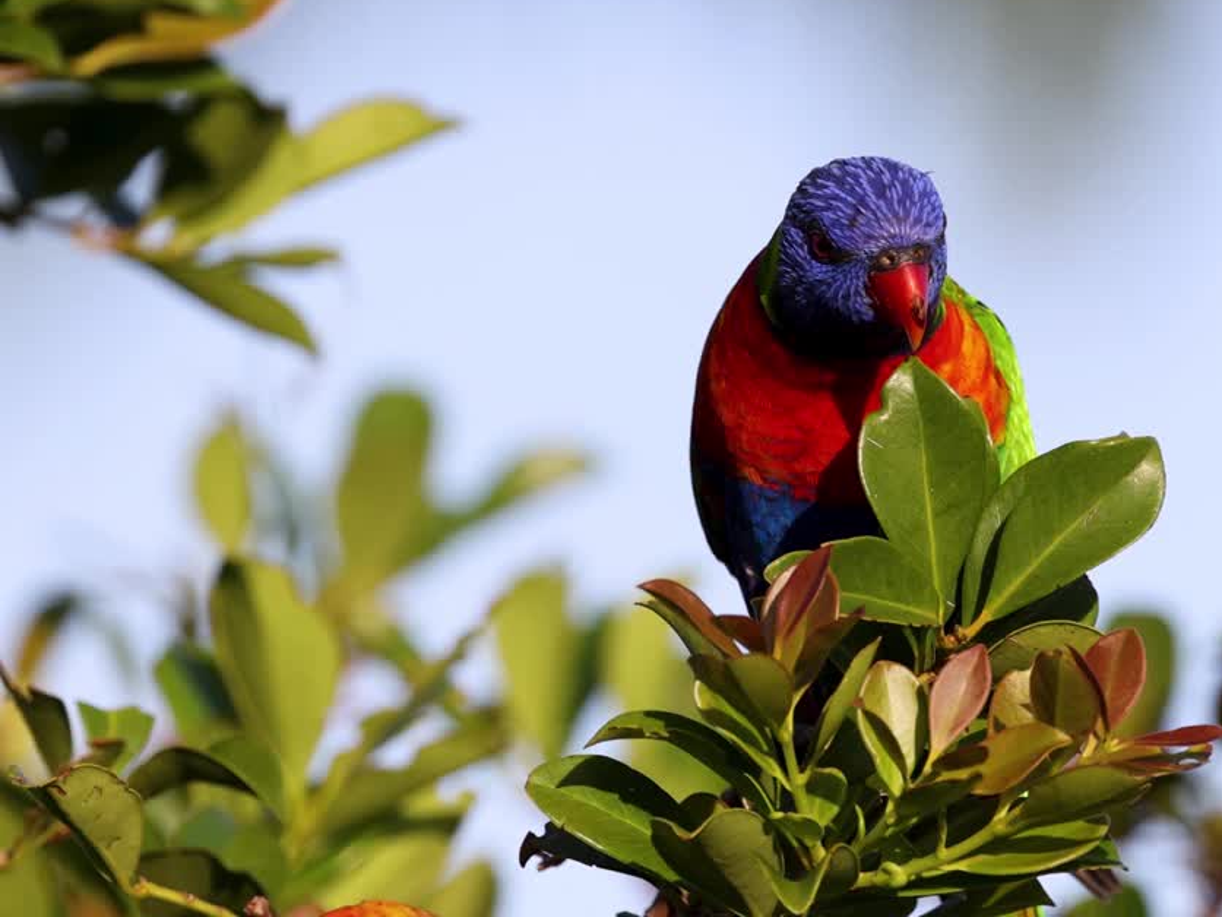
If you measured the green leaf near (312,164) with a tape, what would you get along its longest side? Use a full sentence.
Measured along its longest side, the green leaf near (312,164) is about 5.9 cm.
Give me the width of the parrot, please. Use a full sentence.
For the parrot, the width is 8.0 cm.
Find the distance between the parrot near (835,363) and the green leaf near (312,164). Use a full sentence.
The actual distance between the parrot near (835,363) and the green leaf near (312,164) is close to 13.3 cm.
